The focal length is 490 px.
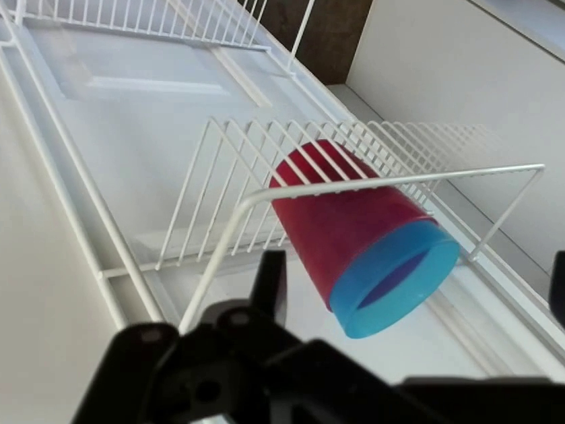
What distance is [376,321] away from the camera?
274mm

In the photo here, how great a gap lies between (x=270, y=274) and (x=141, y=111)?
34.6cm

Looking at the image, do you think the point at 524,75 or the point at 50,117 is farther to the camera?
the point at 524,75

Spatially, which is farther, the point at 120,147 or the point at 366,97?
the point at 366,97

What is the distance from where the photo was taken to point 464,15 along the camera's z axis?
1.001 metres

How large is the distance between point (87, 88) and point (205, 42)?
0.188 metres

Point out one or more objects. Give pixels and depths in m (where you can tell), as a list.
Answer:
- blue cup (411, 301)
- pink cup (341, 226): 0.247 m
- white wire shelf (465, 174)

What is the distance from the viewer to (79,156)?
328 mm

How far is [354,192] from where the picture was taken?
25.6 cm

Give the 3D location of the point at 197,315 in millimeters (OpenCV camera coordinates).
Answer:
(-50, 62, 303)

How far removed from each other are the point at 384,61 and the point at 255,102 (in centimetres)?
78.0

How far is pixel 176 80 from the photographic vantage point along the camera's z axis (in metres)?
0.507

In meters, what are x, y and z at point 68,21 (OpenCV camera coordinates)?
(-0.212, -0.190, 0.515)

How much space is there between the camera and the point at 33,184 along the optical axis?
0.334m

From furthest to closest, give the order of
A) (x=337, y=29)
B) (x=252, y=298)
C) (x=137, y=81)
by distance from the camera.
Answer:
(x=337, y=29)
(x=137, y=81)
(x=252, y=298)

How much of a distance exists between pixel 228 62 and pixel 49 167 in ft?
0.941

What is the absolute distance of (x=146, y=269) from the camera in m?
0.310

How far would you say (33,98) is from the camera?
0.400 m
